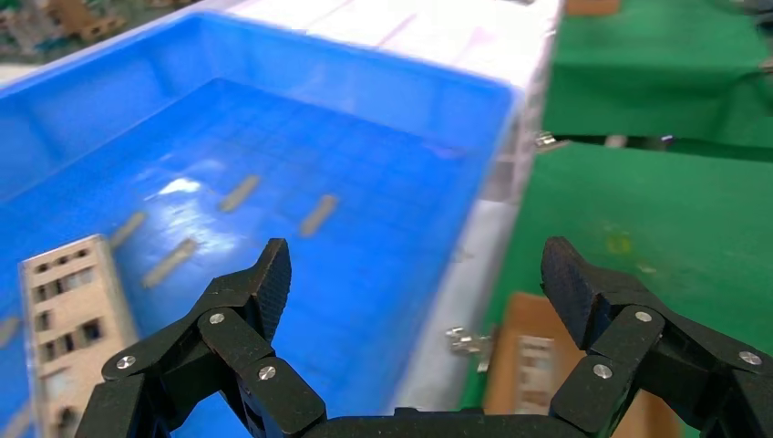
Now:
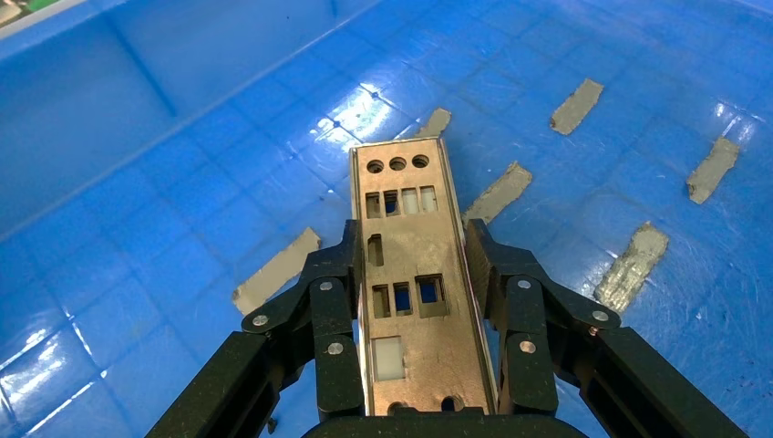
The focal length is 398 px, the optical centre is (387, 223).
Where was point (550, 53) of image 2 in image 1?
[229, 161]
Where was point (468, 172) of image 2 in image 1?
[156, 247]
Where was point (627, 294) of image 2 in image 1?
hidden
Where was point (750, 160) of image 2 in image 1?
[342, 205]
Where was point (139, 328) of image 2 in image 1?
out of view
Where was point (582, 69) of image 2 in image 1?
[248, 168]
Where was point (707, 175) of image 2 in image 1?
[315, 218]
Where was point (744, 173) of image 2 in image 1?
[336, 213]
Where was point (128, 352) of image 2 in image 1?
out of view
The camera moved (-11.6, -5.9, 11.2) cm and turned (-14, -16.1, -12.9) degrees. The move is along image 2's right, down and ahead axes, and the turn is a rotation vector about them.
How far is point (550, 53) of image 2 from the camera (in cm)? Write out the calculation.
Match in image 1: (229, 161)
Lens distortion: small
With the camera's turn undone = (229, 161) rotated by (14, 16.1, 12.9) degrees = (369, 40)
Parallax in x = 369 - 550 = -181 px
Pixels from centre = 369 - 387 = -18 px
Depth = (focal length * move right - pixels from centre * move ahead) / parallax = (398 * (-11.6) - (-18) * 11.2) / (-181) = (-4616.8 - (-201.6)) / (-181) = -4415.2 / (-181) = 24.4 cm
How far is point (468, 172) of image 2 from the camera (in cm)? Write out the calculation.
Match in image 1: (156, 247)
Lens distortion: small
With the camera's turn undone = (156, 247) rotated by (14, 16.1, 12.9) degrees = (294, 115)
Parallax in x = 294 - 468 = -174 px
Pixels from centre = 294 - 387 = -93 px
Depth = (focal length * move right - pixels from centre * move ahead) / parallax = (398 * (-11.6) - (-93) * 11.2) / (-174) = (-4616.8 - (-1041.6)) / (-174) = -3575.2 / (-174) = 20.5 cm
